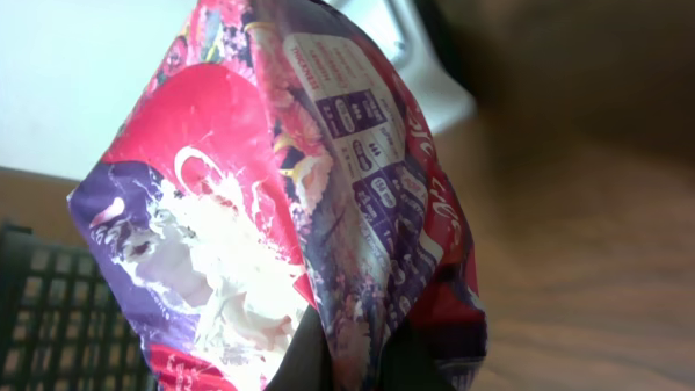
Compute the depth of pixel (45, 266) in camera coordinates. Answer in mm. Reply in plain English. Measured from the camera, pixel (45, 266) is 433 millimeters away.
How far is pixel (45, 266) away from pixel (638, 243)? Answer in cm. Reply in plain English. The direct distance between pixel (45, 266) and pixel (638, 243) works out to 56.0 centimeters.
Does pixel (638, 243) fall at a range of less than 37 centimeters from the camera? yes
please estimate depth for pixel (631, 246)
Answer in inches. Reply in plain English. Pixel (631, 246) lies at roughly 7.8 inches from the camera.
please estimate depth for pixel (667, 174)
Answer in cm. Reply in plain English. The distance between the lens and pixel (667, 174) is 19.3 centimeters.
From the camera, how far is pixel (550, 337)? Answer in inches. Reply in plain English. Pixel (550, 337) sits 8.6 inches from the camera.
